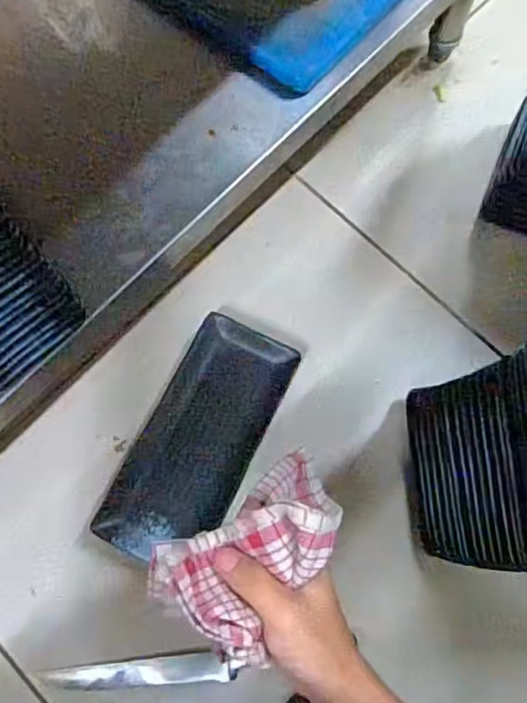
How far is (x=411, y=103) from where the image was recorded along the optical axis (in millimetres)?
717

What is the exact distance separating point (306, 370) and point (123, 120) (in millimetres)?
321

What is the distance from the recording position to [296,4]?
56.6cm

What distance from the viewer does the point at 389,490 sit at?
611 millimetres

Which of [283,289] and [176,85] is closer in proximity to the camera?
[176,85]

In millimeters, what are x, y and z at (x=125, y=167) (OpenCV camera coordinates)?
(-132, -176, 531)

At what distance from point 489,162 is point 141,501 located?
557 mm

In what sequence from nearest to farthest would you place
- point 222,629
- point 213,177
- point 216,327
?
point 222,629, point 213,177, point 216,327

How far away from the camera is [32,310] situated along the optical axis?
45.7 cm

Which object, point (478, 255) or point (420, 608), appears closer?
point (420, 608)

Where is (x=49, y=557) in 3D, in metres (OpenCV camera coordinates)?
(-0.225, 0.217, 0.586)

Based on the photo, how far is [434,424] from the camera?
0.548 m

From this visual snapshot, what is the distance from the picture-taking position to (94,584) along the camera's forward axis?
580 mm

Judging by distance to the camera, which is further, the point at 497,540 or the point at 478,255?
the point at 478,255

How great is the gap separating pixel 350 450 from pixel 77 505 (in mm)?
302

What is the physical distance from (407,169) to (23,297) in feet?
1.568

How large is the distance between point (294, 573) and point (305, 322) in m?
0.337

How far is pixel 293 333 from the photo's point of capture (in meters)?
0.644

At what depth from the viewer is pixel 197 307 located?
2.100 ft

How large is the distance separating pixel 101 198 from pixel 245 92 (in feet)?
0.602

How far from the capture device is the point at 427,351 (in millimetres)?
611

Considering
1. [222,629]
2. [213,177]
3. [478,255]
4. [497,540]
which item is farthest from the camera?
[478,255]

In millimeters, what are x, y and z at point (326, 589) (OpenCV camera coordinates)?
(42, 160, 375)
